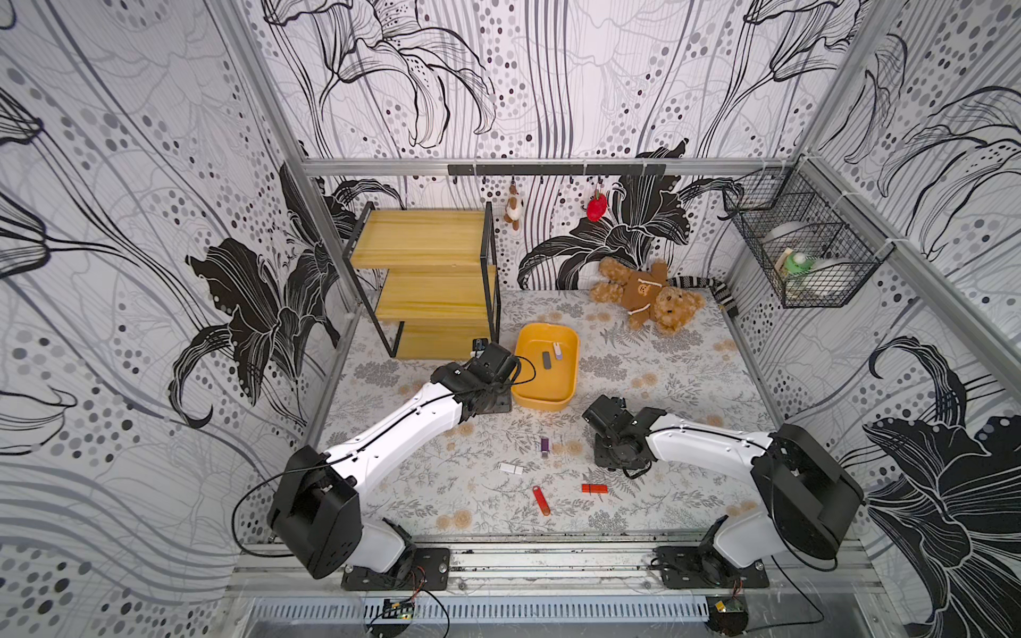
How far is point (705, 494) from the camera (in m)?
0.843
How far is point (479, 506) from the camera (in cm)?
83.2
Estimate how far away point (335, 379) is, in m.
1.062
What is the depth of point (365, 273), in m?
1.215
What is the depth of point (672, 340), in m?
1.117
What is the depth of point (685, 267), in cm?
121.6
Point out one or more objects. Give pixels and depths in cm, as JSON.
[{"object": "wooden shelf black frame", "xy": [442, 271], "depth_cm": 106.1}, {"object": "striped plush tail", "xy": [722, 293], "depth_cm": 123.5}, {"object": "brown teddy bear", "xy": [646, 295], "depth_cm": 111.7}, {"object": "small hanging plush toy", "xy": [513, 207], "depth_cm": 94.7}, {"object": "red hanging strawberry toy", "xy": [596, 207], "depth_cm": 96.1}]
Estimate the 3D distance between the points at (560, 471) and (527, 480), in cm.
7.6
